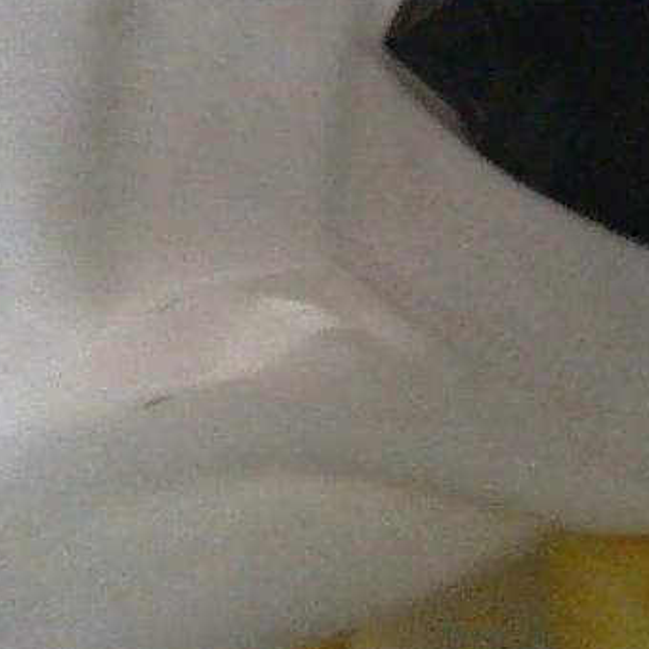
Q1. Which way, and how far, should the hand shift sideways to be centered on the cloth at (121, 174), in centimetres? No need to be exact.
A1. From here, 4cm to the left.

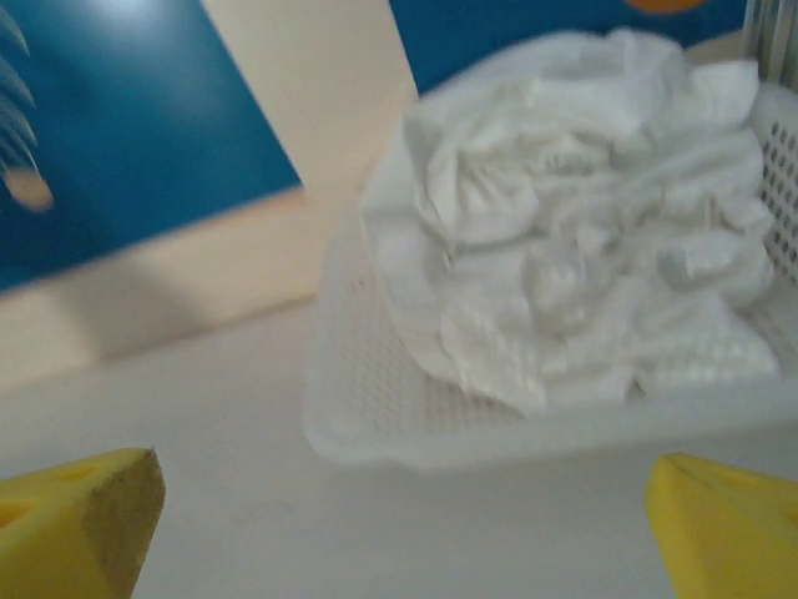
Q2. Which way, and how far, should the hand shift sideways to be centered on the t-shirt at (586, 212), in centimetres? No need to be exact.
A2. From here, 14cm to the right.

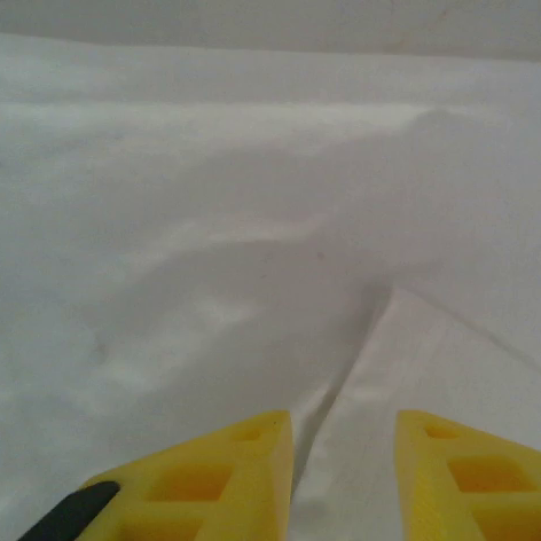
Q3. Which way, and how far, should the hand shift sideways to be centered on the cloth at (198, 300), in centimetres? No need to be exact.
A3. From here, 4cm to the left.

